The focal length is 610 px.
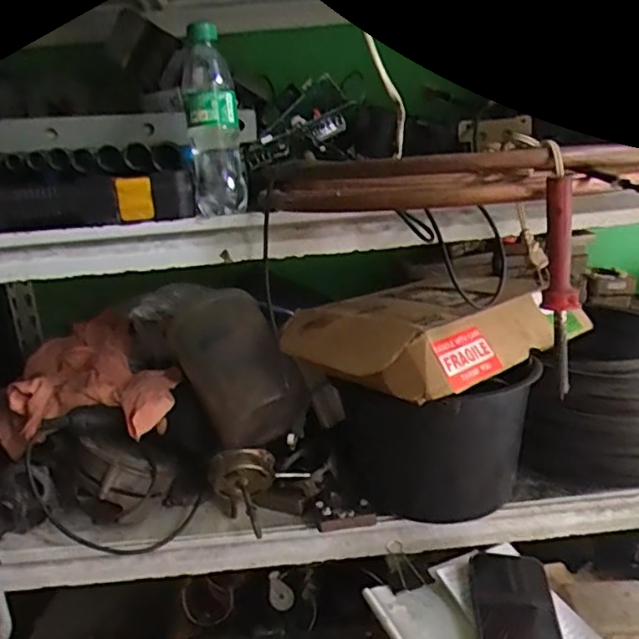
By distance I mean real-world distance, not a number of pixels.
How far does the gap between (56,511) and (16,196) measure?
1.287 feet

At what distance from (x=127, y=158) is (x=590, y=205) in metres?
0.490

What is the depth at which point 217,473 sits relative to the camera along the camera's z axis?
2.480 feet

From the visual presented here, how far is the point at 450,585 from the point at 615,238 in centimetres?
74.4

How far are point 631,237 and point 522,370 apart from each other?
0.572m

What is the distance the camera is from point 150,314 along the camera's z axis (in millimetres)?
883

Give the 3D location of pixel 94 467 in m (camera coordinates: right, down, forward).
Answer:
(-0.280, 0.185, 0.757)

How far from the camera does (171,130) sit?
2.398ft

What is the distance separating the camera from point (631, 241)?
1.101m

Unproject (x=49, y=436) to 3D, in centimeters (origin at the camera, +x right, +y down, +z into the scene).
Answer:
(-33.6, 14.5, 75.8)

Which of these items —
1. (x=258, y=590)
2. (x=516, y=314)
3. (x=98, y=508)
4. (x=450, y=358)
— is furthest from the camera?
(x=258, y=590)

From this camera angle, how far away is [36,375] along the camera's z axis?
832mm

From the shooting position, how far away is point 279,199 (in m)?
0.614

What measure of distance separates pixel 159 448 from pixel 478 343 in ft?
1.458

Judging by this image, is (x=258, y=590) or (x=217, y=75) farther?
(x=258, y=590)

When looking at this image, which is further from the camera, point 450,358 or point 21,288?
point 21,288

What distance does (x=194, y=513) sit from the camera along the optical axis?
787 mm

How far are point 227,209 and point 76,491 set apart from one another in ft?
1.302

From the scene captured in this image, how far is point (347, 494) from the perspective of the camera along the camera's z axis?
0.829 m

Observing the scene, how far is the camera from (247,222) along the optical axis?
645mm

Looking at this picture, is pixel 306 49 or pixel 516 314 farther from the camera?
pixel 306 49

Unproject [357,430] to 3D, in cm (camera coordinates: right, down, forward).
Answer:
(5.1, 14.9, 82.1)

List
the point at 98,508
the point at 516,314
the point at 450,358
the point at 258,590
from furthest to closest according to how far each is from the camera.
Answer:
the point at 258,590
the point at 98,508
the point at 516,314
the point at 450,358
